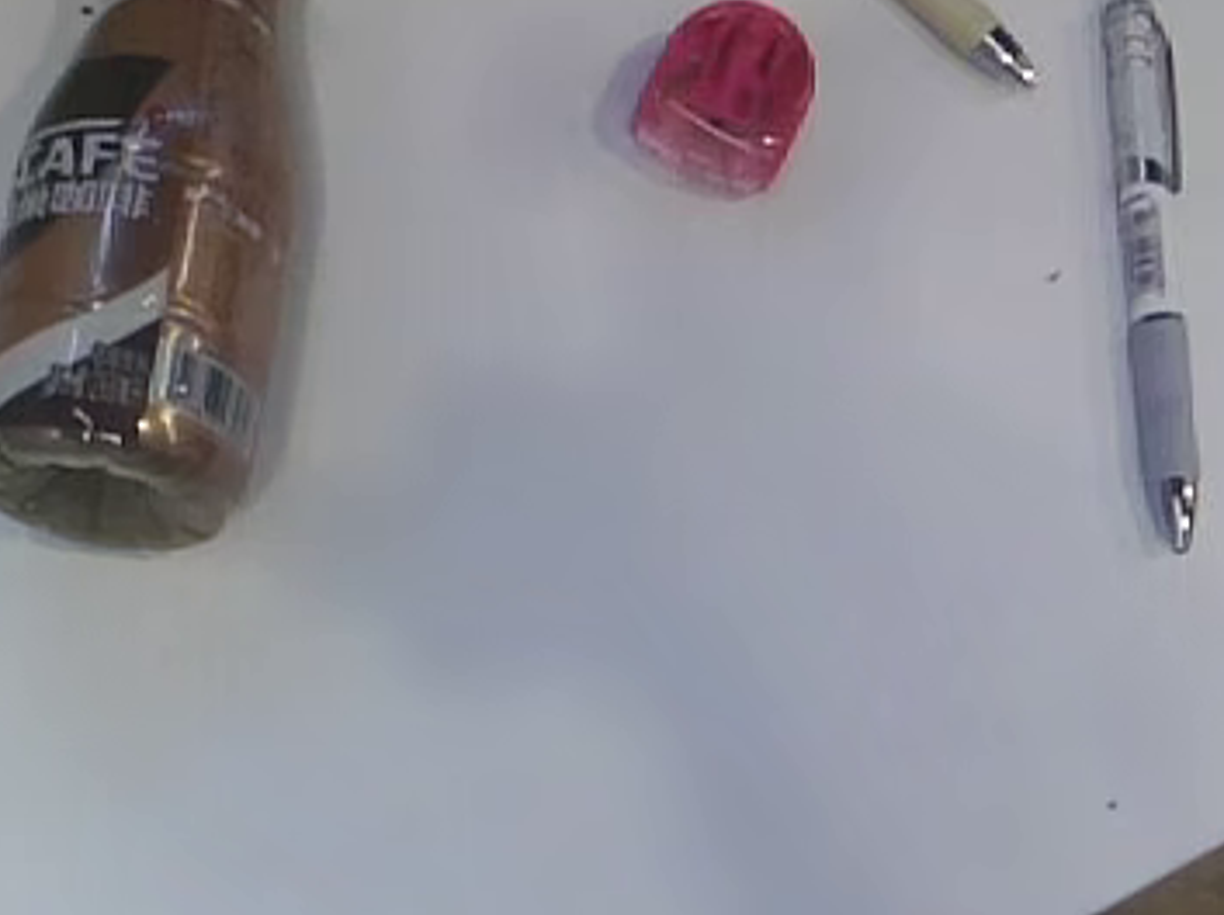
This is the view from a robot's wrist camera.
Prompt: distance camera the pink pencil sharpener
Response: 15.4 inches

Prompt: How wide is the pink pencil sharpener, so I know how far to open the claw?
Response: 1.4 inches

